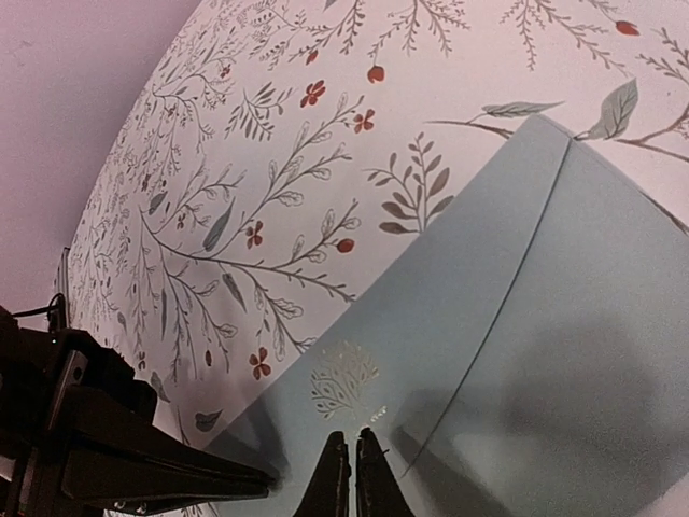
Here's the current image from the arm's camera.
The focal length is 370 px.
(1) depth from camera for the spot at (x=365, y=121)
Solution: I'd say 5.9 inches.
(2) Estimate how far the spot at (x=318, y=241) lies from the spot at (x=296, y=313) in the physical scene.
Solution: Around 1.2 inches, point to point.
(3) depth from camera for the spot at (x=319, y=365)
Solution: It's about 5.2 inches away.
(4) Is the spot at (x=393, y=134) more in the foreground than the spot at (x=328, y=452)?
Solution: no
